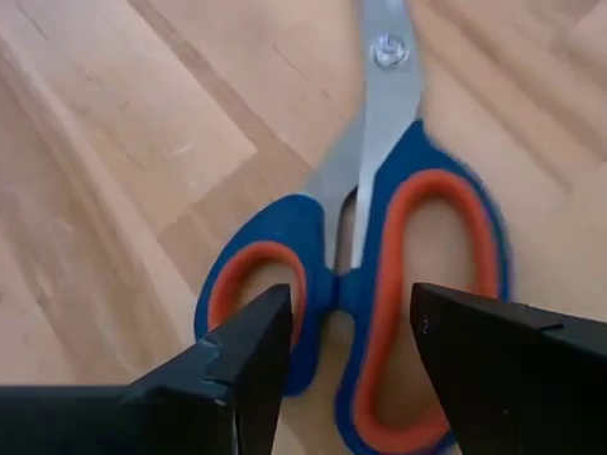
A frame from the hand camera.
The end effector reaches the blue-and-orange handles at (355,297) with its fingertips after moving 2mm to the left, 6mm up and 9mm back.
